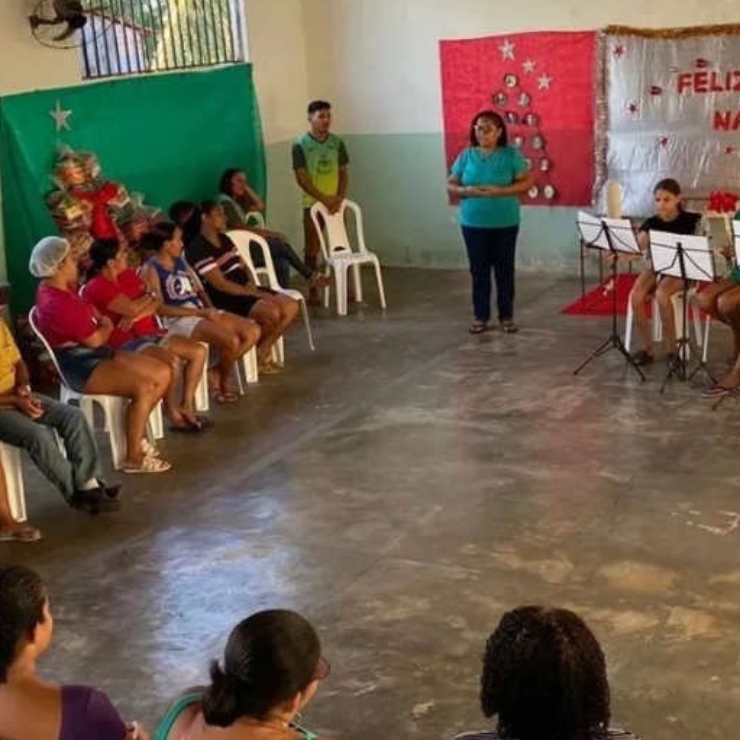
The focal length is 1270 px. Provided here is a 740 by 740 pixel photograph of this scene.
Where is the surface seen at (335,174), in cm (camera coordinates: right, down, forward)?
(-24, -133, 863)

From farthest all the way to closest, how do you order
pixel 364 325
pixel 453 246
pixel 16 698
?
pixel 453 246
pixel 364 325
pixel 16 698

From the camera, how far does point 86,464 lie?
520 cm

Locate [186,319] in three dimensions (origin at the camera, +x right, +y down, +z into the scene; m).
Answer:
(-0.95, -0.26, 6.53)

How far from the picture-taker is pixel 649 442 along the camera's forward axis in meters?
5.55

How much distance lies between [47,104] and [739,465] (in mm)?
4411

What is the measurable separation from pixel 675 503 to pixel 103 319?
266cm

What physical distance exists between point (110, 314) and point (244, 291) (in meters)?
1.15

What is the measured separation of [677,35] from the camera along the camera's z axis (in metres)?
8.33

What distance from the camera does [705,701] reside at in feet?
11.3

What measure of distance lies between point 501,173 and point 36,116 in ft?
8.80

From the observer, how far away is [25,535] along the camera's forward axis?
496cm

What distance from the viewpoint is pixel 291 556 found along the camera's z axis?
4621 mm

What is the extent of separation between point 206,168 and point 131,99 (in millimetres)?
825

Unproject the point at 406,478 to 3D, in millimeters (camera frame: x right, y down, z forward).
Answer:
(151, 455, 5332)

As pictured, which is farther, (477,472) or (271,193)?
(271,193)

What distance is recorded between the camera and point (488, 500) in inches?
198

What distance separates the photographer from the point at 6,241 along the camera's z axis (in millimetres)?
7135

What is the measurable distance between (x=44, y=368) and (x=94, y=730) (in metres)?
4.71

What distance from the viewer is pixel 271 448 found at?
5856mm

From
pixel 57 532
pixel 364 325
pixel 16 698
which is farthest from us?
pixel 364 325

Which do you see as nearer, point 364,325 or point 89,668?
point 89,668

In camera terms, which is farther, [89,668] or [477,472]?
[477,472]
